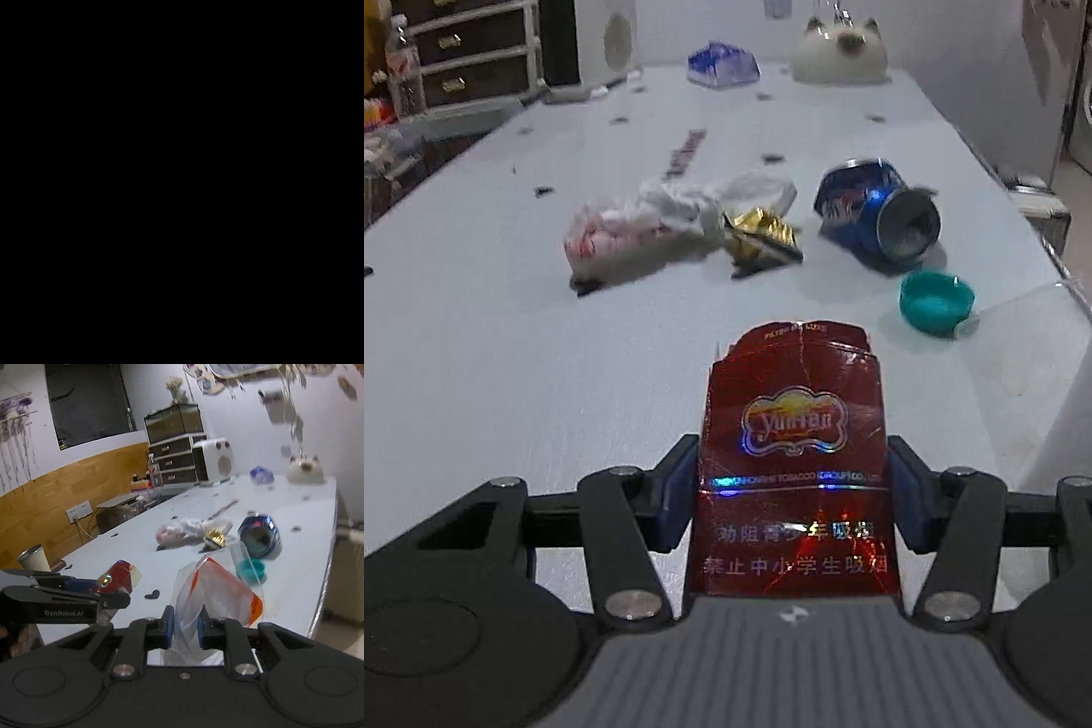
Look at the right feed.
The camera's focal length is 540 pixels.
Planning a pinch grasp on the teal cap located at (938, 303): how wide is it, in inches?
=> In reality, the teal cap located at (938, 303) is 2.0 in wide.
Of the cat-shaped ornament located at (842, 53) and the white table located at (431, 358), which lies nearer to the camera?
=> Between the cat-shaped ornament located at (842, 53) and the white table located at (431, 358), the one closer to the camera is the white table.
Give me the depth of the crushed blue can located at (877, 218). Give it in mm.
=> The z-distance from the camera to the crushed blue can located at (877, 218) is 376 mm.
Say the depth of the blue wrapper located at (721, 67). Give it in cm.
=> Relative to the camera, the blue wrapper located at (721, 67) sits at a depth of 83.8 cm.
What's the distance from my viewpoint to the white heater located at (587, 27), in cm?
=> Along the camera's viewing axis, the white heater located at (587, 27) is 74.8 cm out.
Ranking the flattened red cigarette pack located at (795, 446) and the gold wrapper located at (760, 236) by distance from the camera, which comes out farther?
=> In this photo, of the flattened red cigarette pack located at (795, 446) and the gold wrapper located at (760, 236), the more distant one is the gold wrapper.
